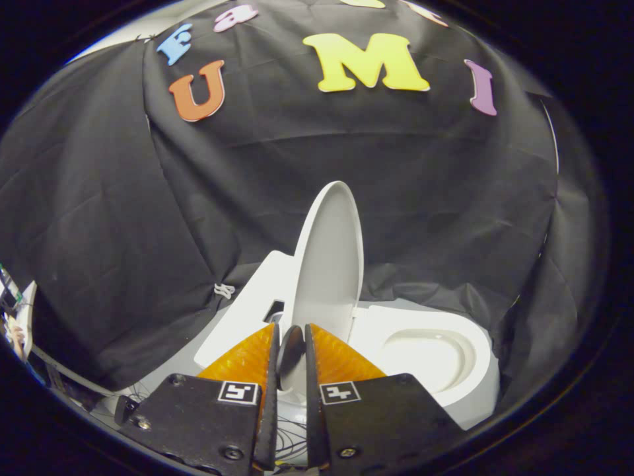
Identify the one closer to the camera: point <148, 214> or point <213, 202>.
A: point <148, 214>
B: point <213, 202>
A: point <148, 214>
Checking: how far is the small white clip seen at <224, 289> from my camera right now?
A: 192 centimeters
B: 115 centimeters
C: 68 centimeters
B: 115 centimeters
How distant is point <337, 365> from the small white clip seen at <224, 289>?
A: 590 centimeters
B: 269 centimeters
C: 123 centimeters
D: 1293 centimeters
C: 123 centimeters
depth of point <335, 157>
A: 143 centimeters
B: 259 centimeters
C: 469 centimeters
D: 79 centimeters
D: 79 centimeters
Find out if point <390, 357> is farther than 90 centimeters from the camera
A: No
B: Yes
A: No
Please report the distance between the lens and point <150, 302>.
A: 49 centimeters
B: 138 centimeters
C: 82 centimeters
C: 82 centimeters
